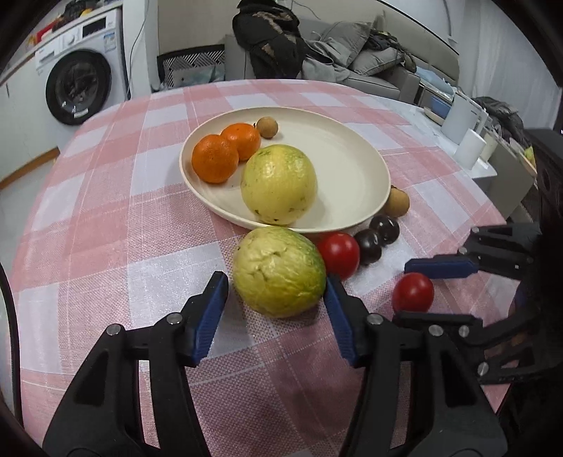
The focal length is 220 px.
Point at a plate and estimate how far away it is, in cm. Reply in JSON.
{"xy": [352, 173], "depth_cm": 23.8}
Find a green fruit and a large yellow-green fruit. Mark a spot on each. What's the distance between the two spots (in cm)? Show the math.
Green fruit: at (278, 269), depth ≈ 10.6 cm
Large yellow-green fruit: at (278, 186), depth ≈ 14.3 cm
Offset in the image plane ≈ 4.7 cm
Depth offset = 14.3 - 10.6 = 3.7 cm
Distance = sqrt(offset in the image plane^2 + depth offset^2) = sqrt(4.7^2 + 3.7^2) = 6.0 cm
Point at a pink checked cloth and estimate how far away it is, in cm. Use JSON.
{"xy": [118, 243], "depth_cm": 15.4}
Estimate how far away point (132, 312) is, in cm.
12.1
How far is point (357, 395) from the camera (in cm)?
10.1
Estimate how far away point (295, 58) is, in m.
0.927
